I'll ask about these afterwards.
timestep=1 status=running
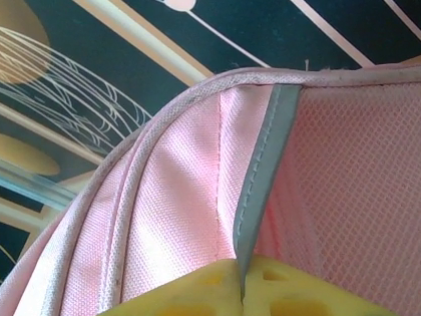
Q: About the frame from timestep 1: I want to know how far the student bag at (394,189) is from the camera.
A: 133 millimetres
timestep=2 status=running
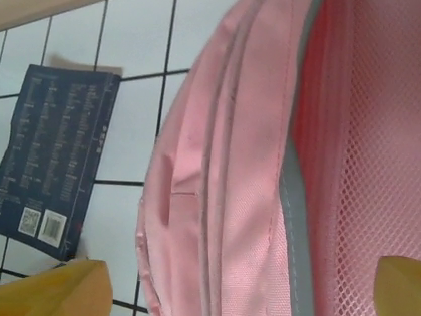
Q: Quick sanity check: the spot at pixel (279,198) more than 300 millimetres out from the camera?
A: no
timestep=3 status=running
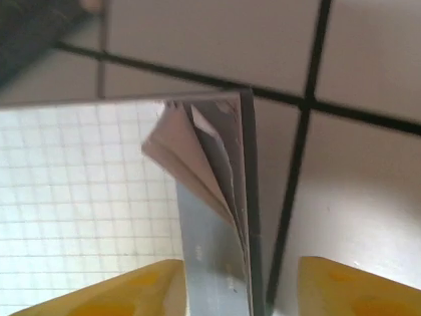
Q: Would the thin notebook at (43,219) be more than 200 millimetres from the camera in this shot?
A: no
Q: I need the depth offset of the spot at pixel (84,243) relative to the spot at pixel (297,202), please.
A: -28 millimetres
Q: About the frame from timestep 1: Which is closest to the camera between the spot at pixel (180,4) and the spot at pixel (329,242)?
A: the spot at pixel (329,242)
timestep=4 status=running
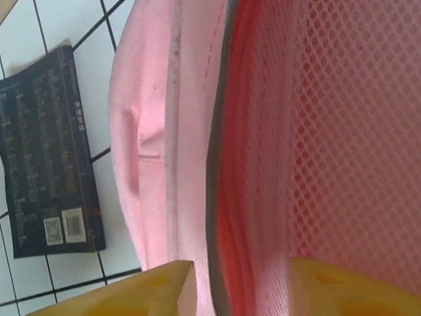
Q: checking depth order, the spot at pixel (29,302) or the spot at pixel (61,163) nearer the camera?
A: the spot at pixel (61,163)
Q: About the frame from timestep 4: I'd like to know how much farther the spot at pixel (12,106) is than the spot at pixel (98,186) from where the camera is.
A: 64 millimetres
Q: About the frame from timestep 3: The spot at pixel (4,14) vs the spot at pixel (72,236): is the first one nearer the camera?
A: no
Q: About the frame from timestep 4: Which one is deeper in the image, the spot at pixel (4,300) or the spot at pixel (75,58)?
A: the spot at pixel (4,300)
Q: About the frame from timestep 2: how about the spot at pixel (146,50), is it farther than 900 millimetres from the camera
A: no
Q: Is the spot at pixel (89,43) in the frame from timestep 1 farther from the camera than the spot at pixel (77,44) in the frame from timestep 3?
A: yes
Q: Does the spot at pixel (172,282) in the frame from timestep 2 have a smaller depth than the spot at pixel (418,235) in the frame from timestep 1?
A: no
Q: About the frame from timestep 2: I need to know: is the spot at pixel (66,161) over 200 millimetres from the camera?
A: yes
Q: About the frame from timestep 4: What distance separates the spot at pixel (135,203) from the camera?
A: 187 millimetres
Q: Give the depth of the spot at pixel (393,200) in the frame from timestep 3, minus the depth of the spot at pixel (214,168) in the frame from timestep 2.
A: -95 millimetres
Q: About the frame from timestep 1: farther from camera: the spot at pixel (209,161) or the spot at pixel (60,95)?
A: the spot at pixel (60,95)
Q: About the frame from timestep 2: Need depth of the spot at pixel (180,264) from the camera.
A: 218 millimetres
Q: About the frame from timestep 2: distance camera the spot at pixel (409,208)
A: 124 millimetres
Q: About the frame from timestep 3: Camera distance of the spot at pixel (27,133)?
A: 94 millimetres
